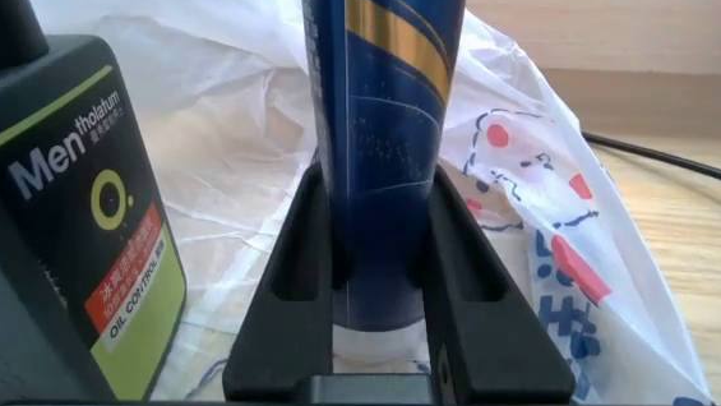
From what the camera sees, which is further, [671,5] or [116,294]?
[671,5]

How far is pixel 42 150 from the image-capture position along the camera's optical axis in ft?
0.281

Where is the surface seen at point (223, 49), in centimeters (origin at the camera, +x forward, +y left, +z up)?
(20.5, 6.9, 7.8)

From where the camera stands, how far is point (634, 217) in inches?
7.91

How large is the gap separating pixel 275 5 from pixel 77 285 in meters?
0.152

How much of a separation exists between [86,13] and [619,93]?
33.7 centimetres

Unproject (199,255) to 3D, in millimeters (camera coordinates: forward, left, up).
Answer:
(181, 72, -24)

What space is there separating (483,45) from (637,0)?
245mm

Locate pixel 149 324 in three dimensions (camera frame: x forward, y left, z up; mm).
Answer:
(128, 67, -39)

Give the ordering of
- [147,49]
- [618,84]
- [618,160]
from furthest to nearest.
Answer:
1. [618,84]
2. [618,160]
3. [147,49]

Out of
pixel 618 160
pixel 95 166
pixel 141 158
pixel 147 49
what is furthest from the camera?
pixel 618 160

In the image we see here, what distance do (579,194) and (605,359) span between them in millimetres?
60

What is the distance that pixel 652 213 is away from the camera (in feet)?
0.669

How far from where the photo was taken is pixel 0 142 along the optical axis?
0.075m

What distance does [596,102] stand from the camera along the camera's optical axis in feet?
0.991

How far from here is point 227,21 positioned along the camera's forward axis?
19.1 centimetres

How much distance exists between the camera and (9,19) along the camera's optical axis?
0.082 meters

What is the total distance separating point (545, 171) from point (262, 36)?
145 millimetres

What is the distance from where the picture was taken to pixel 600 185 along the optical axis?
0.512ft

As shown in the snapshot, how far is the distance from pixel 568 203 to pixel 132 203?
150 millimetres

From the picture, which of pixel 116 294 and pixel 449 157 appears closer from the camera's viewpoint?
pixel 116 294

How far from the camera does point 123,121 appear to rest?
116 millimetres

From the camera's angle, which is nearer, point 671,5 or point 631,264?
point 631,264
